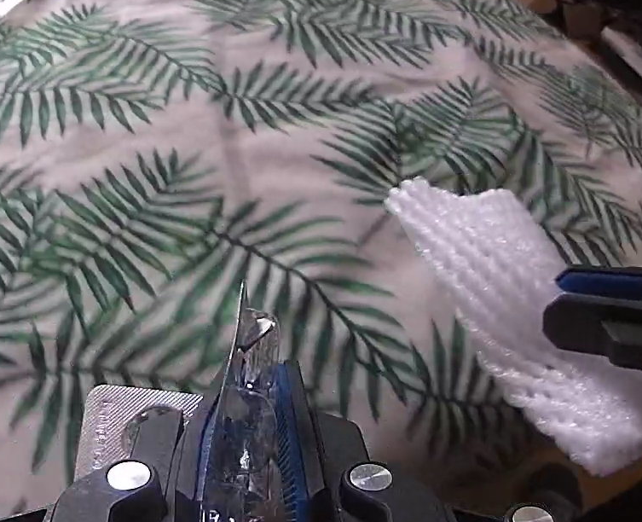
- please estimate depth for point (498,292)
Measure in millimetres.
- Looks like 169 mm.
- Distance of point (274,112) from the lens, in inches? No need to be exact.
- I'd estimate 11 in.
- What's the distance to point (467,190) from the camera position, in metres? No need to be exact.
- I'd estimate 0.28 m.
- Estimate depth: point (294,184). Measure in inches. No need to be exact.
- The camera is 10 in from point (294,184).
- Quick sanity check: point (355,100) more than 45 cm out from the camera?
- No.
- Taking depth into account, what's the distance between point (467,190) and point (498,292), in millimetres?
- ~123 mm
